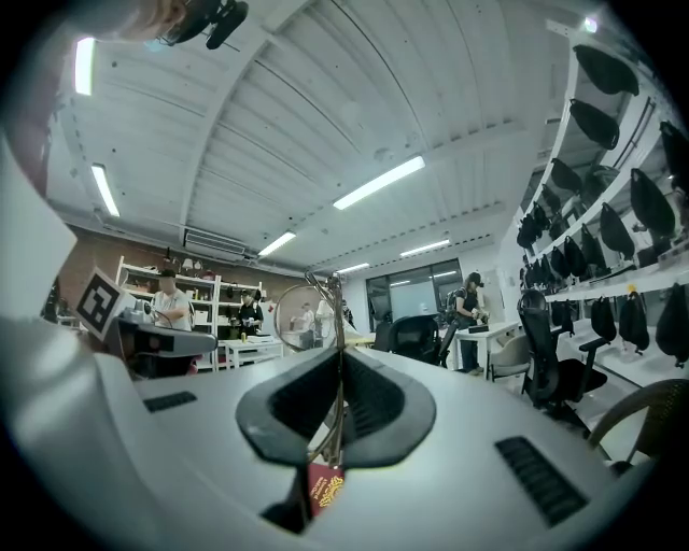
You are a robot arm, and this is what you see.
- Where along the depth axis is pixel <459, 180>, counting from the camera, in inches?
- Maybe 78.0 in.
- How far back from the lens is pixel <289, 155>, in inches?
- Estimated at 63.6 in.
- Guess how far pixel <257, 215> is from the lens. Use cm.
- Somewhere near 264.1 cm.
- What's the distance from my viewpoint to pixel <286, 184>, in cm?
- The camera is 205.5 cm from pixel <286, 184>.
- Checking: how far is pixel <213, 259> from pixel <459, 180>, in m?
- roughly 5.312 m
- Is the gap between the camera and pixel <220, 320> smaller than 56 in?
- nope
